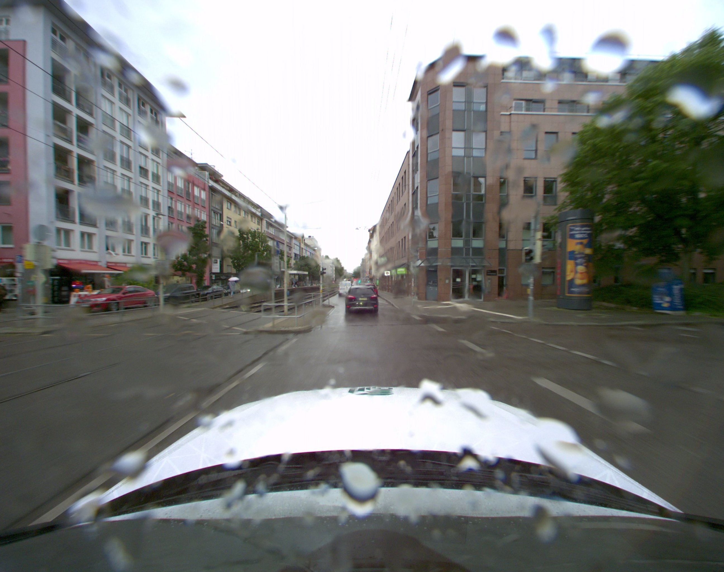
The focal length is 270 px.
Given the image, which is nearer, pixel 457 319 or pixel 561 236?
pixel 457 319

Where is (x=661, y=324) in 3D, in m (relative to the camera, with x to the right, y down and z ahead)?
(9.47, 1.29, 8.71)

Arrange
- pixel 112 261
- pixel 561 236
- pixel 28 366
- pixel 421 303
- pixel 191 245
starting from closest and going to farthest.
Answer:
pixel 28 366, pixel 561 236, pixel 421 303, pixel 112 261, pixel 191 245

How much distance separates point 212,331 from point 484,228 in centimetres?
1841

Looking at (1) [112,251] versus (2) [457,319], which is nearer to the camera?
(2) [457,319]

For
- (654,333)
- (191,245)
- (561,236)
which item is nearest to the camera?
(654,333)

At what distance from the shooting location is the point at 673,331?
293 inches

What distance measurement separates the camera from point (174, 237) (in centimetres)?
3264

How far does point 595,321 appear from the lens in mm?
9434

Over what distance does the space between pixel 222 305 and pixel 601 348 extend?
831 inches

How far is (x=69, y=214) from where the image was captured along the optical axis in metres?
20.9

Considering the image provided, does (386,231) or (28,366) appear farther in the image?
(386,231)

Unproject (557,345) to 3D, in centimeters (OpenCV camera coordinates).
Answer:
(442, 139, 628)

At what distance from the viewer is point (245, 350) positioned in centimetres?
642

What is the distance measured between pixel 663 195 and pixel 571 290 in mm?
5877

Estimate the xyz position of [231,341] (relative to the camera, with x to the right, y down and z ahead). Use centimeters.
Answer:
(-384, 158, 767)

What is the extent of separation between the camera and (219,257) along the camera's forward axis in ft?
143

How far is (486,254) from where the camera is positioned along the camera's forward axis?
1996 cm

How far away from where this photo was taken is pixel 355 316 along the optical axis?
13765mm

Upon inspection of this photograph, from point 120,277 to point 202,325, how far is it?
61.1ft

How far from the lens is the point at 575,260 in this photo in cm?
1301

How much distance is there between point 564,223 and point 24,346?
66.6ft

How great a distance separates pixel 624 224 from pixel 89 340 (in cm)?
2098
